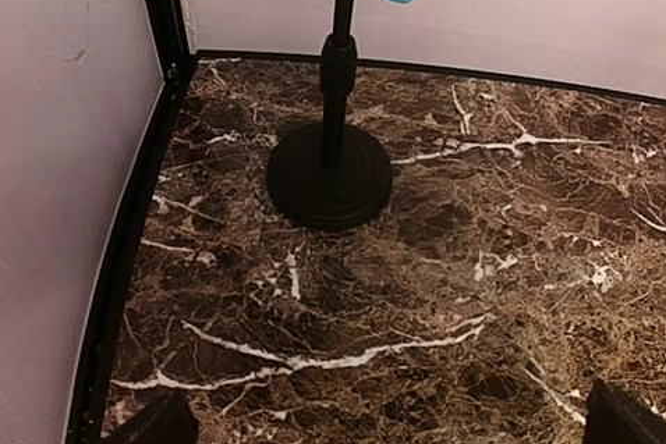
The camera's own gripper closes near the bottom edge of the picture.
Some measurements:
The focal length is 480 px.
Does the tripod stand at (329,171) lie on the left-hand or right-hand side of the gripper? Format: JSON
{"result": "left"}
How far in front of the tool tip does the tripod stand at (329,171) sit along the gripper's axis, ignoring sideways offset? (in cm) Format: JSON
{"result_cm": 30.1}
